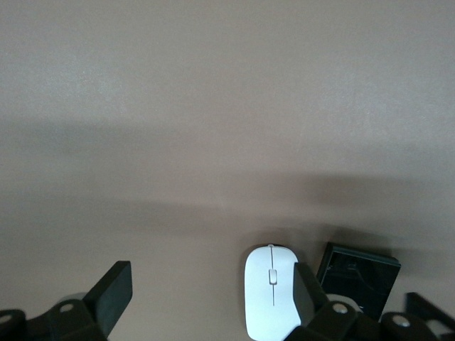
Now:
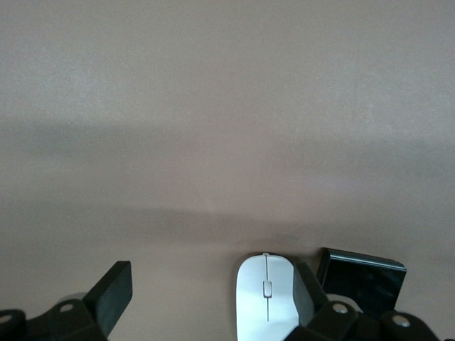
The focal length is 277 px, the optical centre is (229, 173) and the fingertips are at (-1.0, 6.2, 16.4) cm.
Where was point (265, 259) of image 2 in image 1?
[270, 250]
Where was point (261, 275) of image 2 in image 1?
[267, 265]
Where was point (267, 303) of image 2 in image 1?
[273, 289]
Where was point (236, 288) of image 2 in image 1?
[244, 277]
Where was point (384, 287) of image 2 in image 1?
[380, 279]
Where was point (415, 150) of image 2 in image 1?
[407, 153]
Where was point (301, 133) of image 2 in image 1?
[305, 136]
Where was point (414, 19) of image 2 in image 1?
[407, 37]
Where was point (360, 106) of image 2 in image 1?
[358, 113]
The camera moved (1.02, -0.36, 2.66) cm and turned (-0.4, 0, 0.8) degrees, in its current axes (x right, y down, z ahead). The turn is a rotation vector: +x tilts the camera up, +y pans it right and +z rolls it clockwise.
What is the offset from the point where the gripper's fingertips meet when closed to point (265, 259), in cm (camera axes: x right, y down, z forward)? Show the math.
Match in image 1: (270, 250)
Lens distortion: small
Without the rotation = (270, 250) rotated by (0.4, 0, -0.8) degrees = (271, 247)
Parallax in y = 247 − 259 = -12 px
Pixels from centre = 247 − 173 = 74 px
Depth = (focal length × move down − pixels from centre × move ahead) ÷ parallax = (277 × (-0.36) − 74 × 2.66) ÷ (-12) = (-99.72 − 196.84) ÷ (-12) = -296.56 ÷ (-12) = 24.7 cm
Right of the camera = (x − centre x) × depth ÷ focal length = (265 − 229) × 24.7 ÷ 277 = 3.2 cm
Down from the camera = (y − centre y) × depth ÷ focal length = (259 − 173) × 24.7 ÷ 277 = 7.7 cm
From the fingertips = (right, down, depth) − fingertips = (3.2, 7.7, 24.7) − (-1.0, 6.2, 16.4) = (4.2, 1.5, 8.3) cm
Between the fingers? no
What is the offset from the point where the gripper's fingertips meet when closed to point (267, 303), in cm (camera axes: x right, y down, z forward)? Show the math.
Match in image 1: (273, 289)
Lens distortion: small
Without the rotation = (273, 289) rotated by (0.4, 0, -0.8) degrees = (274, 286)
Parallax in y = 286 − 303 = -17 px
Pixels from centre = 286 − 173 = 113 px
Depth = (focal length × move down − pixels from centre × move ahead) ÷ parallax = (277 × (-0.36) − 113 × 2.66) ÷ (-17) = (-99.72 − 300.58) ÷ (-17) = -400.3 ÷ (-17) = 23.5 cm
Right of the camera = (x − centre x) × depth ÷ focal length = (267 − 229) × 23.5 ÷ 277 = 3.2 cm
Down from the camera = (y − centre y) × depth ÷ focal length = (303 − 173) × 23.5 ÷ 277 = 11.0 cm
From the fingertips = (right, down, depth) − fingertips = (3.2, 11.0, 23.5) − (-1.0, 6.2, 16.4) = (4.2, 4.8, 7.1) cm
Between the fingers? no
